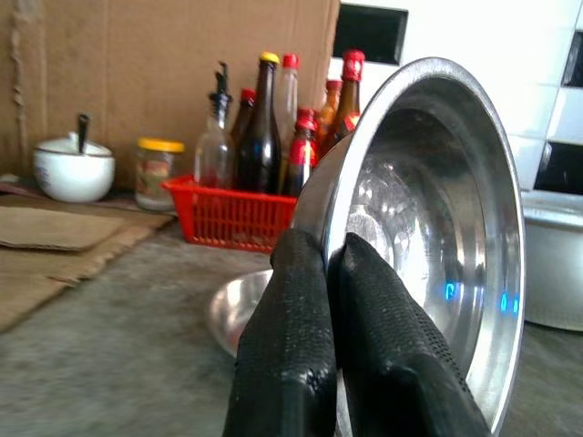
[INFO] distance from camera to pixel (131,378): 23.2 cm
[INFO] lens-to-pixel (241,22) distance: 64.4 cm
[INFO] measured depth of pixel (111,231): 47.4 cm
[INFO] depth reading for pixel (183,45): 65.7 cm
[INFO] camera range to pixel (329,140): 51.0 cm
[INFO] true distance pixel (183,45) to pixel (241,22): 11.2 cm
[INFO] distance from camera to pixel (543,15): 65.3 cm
[INFO] range to pixel (541,139): 68.8 cm
